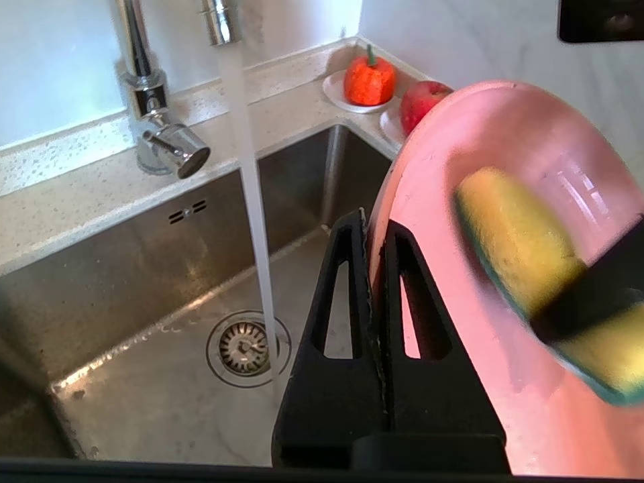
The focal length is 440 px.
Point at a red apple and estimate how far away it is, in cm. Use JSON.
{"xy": [426, 92], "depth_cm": 55.6}
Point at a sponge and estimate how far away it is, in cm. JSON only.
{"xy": [530, 259], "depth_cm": 15.4}
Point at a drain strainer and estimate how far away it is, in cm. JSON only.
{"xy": [235, 351], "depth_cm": 65.0}
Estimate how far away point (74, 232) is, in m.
0.460
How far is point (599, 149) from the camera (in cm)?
19.4
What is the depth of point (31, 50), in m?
0.413
